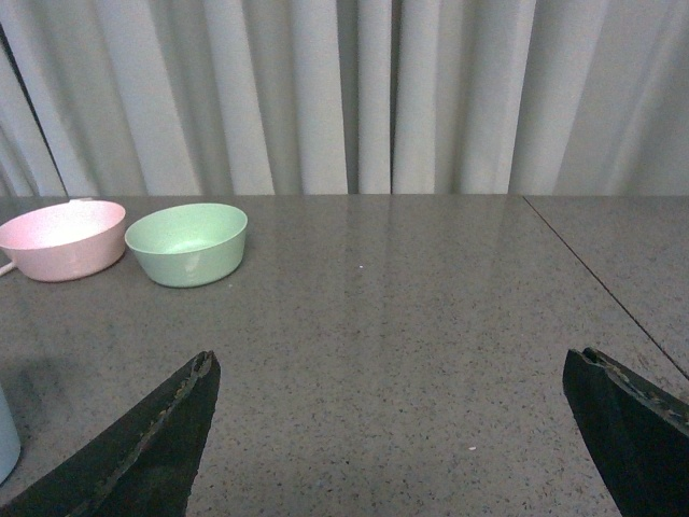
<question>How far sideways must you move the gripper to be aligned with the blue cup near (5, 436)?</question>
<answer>Left by 20.7 centimetres.</answer>
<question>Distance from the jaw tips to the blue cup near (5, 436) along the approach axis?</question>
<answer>8.9 centimetres.</answer>
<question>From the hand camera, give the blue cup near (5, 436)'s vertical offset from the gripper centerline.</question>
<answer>Down by 14.3 centimetres.</answer>
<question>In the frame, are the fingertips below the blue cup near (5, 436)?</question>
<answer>No.</answer>
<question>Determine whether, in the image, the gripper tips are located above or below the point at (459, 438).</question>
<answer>Above.</answer>
